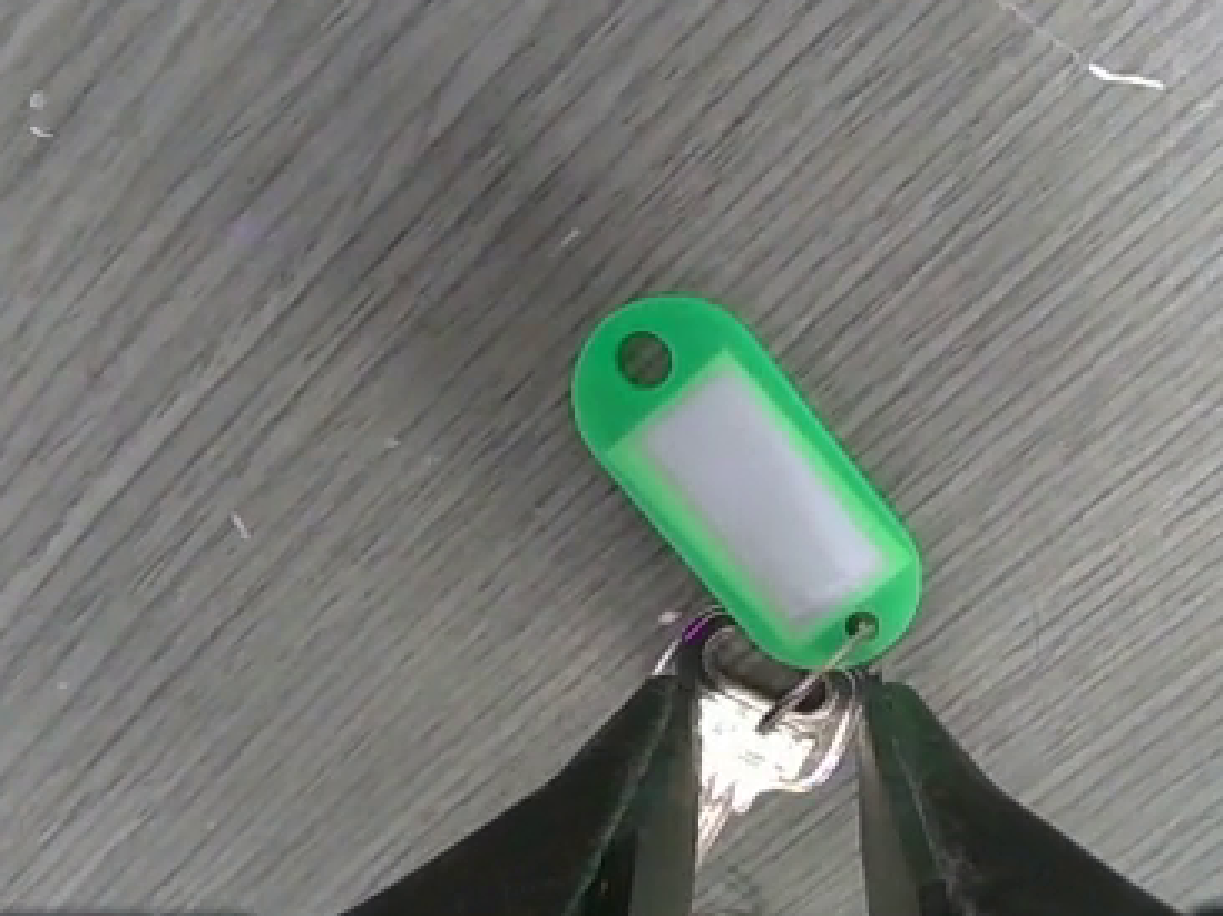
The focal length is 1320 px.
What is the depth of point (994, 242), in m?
0.14
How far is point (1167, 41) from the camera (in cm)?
13.1
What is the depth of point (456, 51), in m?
0.13
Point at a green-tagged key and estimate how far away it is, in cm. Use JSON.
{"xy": [693, 419], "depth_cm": 14.3}
